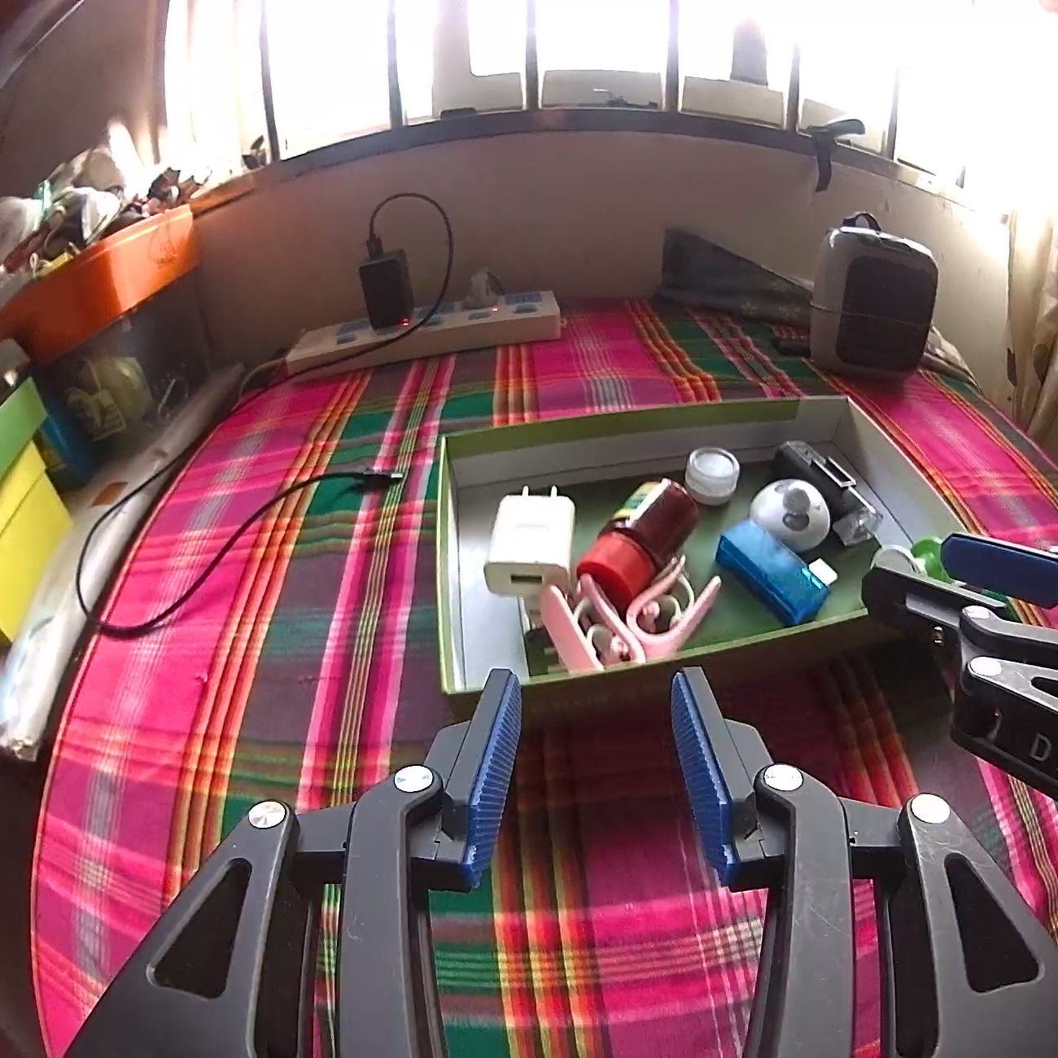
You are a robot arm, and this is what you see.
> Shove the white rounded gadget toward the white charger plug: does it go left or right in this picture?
Left.
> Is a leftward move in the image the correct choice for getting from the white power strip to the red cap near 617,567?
No.
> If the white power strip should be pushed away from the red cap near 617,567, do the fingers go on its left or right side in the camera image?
Right.
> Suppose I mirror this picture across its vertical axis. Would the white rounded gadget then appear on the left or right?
Left.
